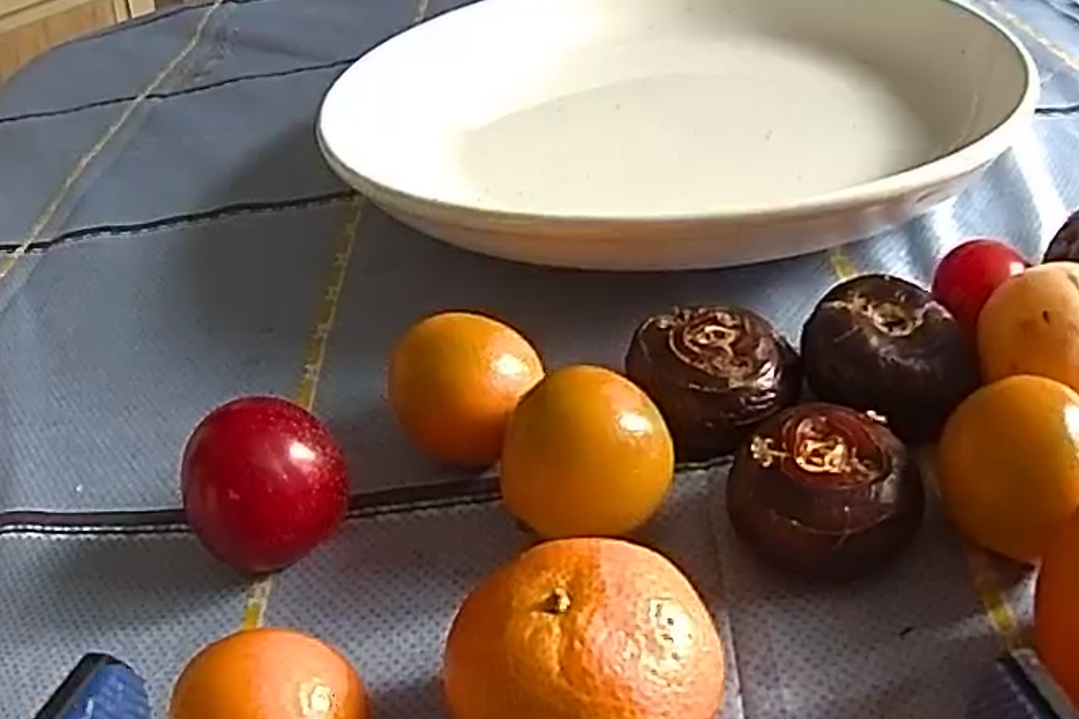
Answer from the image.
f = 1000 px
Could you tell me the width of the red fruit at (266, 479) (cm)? 3.9 cm
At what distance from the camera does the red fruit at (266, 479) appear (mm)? 215 mm
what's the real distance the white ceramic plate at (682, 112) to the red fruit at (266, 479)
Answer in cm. 22.9 cm
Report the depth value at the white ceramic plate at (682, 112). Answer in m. 0.371 m
